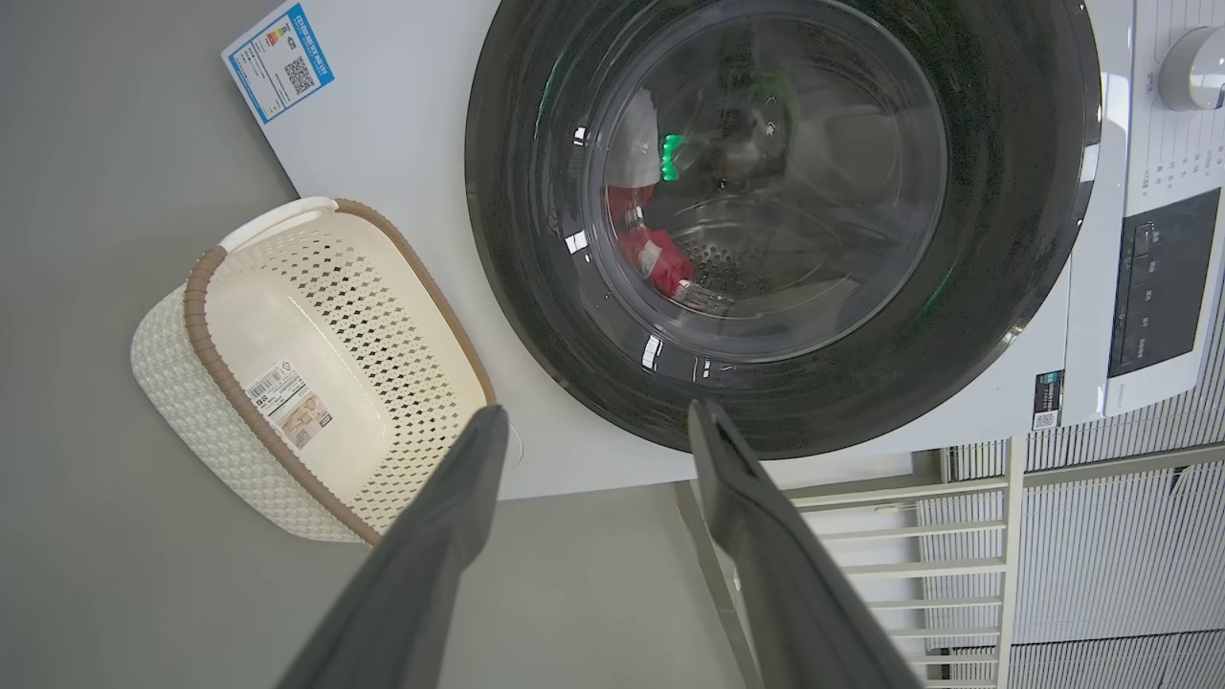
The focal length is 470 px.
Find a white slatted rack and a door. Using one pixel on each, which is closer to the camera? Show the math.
White slatted rack: pixel (958, 554), depth ≈ 157.9 cm
Door: pixel (1005, 190), depth ≈ 31.3 cm
Depths: 31.3 < 157.9
Closer to the camera: door
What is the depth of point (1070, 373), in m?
0.39
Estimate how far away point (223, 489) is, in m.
0.37
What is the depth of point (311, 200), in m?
0.35
